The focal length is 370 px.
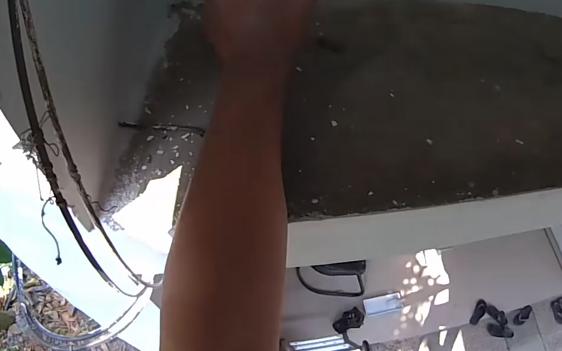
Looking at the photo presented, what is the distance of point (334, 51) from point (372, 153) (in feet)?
0.555

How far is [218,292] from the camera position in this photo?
212mm

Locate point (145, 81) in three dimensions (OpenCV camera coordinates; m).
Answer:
(-0.164, -0.109, 0.410)

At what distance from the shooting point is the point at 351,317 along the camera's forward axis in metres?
2.771

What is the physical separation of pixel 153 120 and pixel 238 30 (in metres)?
0.138

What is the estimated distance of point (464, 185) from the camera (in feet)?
1.014

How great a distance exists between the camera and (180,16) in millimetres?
510

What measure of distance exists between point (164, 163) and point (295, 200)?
13.0 centimetres

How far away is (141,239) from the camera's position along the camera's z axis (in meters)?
0.294

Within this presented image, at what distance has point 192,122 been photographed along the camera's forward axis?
0.372 metres

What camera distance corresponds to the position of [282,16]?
0.309 metres

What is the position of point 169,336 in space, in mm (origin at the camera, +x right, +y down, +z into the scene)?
(-69, 97, 202)

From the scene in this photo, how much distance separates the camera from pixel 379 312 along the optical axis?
9.358 ft

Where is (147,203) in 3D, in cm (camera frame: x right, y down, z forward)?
(-11.9, 2.5, 31.3)

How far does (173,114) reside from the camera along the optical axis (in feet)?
1.241
